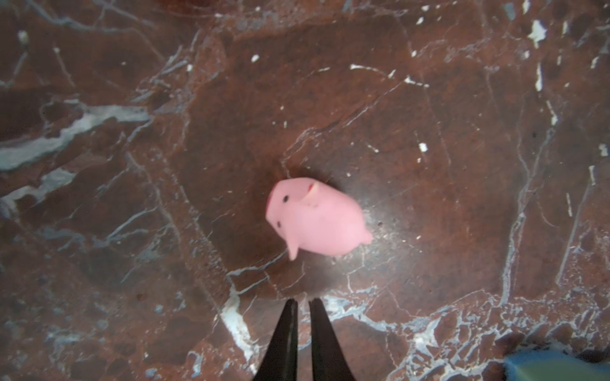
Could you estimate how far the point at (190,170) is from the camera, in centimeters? 10.7 cm or so.
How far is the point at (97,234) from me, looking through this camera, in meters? Maybe 0.107 m.
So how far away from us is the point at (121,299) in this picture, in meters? Close to 0.114 m.
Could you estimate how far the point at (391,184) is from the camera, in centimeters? Approximately 12.0 cm.
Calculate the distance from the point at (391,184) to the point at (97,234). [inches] About 6.1 in apart.
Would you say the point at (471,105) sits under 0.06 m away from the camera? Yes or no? No
